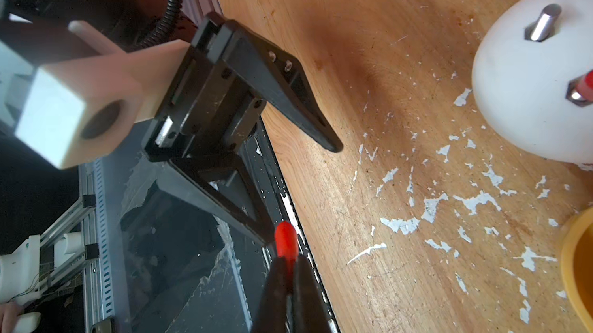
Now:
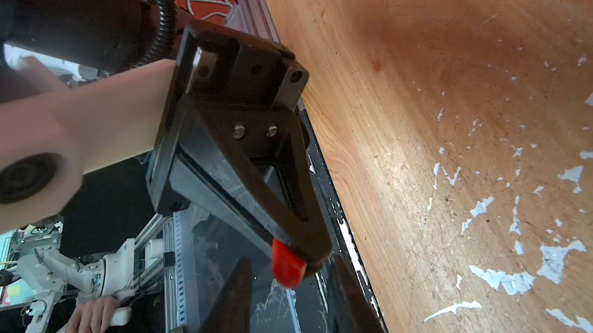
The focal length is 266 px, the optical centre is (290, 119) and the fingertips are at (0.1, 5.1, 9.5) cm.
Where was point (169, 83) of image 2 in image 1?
[180, 62]
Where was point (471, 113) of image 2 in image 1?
[386, 107]
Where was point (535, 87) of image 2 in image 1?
[427, 91]
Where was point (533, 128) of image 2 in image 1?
[424, 119]
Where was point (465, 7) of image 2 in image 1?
[386, 27]
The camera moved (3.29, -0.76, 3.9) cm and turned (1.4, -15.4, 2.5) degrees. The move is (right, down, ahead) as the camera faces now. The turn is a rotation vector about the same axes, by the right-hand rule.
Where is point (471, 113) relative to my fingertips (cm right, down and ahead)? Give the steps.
Same point in image 1: (386, 107)
Lens distortion: small
With the camera's turn undone = (386, 107) rotated by (-1.4, 15.4, -2.5) degrees = (477, 106)
Disparity in y = 106 - 113 = -7 px, too small to triangulate
Depth ~ 23.1 cm
Right of the camera = (x - centre x) * depth / focal length = (471 - 290) * 23.1 / 266 = 15.7 cm
Down from the camera = (y - centre y) * depth / focal length = (113 - 119) * 23.1 / 266 = -0.5 cm
From the fingertips = (right, down, depth) - fingertips = (15.7, -0.5, 23.1) - (0.1, 5.1, 9.5) = (15.6, -5.6, 13.6) cm
Between the fingers? no
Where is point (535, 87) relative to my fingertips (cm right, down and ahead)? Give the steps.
Same point in image 1: (427, 91)
Lens distortion: small
With the camera's turn undone = (427, 91) rotated by (-1.4, 15.4, -2.5) degrees = (533, 84)
Disparity in y = 84 - 87 = -3 px, too small to triangulate
Depth ~ 20.2 cm
Right of the camera ~ 18.7 cm
Down from the camera ~ -2.3 cm
From the fingertips = (right, down, depth) - fingertips = (18.7, -2.3, 20.2) - (0.1, 5.1, 9.5) = (18.6, -7.4, 10.7) cm
Between the fingers? no
